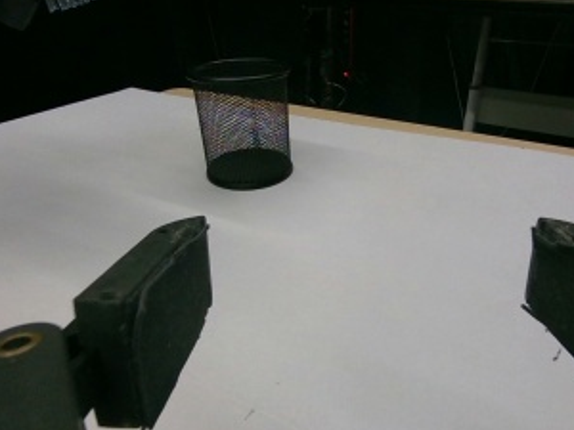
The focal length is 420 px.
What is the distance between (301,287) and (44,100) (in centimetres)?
130.8

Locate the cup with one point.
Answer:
(243, 123)

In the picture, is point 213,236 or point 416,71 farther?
point 416,71

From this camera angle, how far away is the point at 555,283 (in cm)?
8.2

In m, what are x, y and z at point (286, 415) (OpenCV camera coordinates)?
(0.000, 0.092, 0.190)

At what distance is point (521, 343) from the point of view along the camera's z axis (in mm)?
211

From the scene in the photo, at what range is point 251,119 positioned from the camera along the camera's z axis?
34.9 centimetres

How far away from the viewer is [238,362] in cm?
21.8

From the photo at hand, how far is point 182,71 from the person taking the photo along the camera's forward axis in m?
1.547

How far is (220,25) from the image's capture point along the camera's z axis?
1.576 m

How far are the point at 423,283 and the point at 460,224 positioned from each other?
0.081 metres

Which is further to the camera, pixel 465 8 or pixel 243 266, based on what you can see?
pixel 465 8

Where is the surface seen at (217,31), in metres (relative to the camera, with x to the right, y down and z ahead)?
(-0.255, -0.681, 1.572)

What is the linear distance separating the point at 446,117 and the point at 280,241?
192.2 cm

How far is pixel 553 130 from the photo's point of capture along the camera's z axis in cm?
148.9

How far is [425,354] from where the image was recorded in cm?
21.1

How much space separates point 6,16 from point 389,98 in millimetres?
1942

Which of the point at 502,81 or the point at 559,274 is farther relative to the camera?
the point at 502,81
